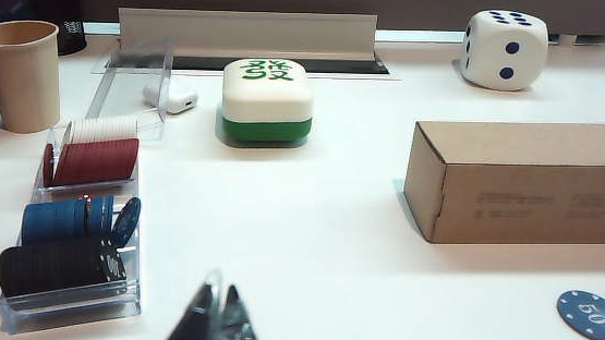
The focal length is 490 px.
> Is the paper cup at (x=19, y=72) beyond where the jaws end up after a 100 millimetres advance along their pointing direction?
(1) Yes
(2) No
(1)
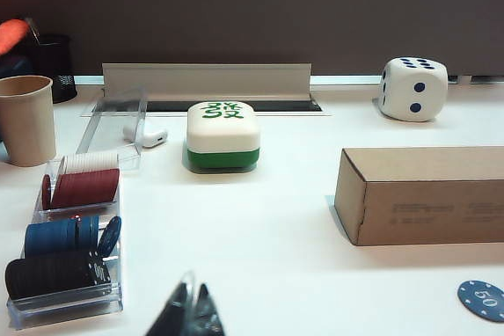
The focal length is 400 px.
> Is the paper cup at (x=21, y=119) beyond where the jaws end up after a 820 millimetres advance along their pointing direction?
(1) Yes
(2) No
(2)
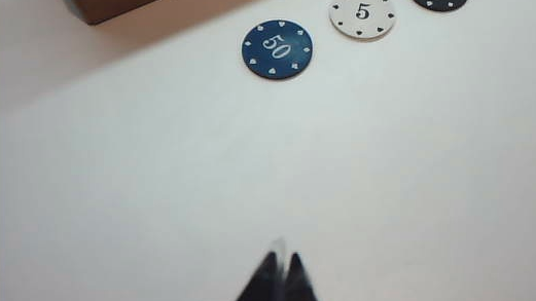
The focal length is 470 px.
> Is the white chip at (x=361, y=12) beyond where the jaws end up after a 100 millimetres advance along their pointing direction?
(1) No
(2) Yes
(2)
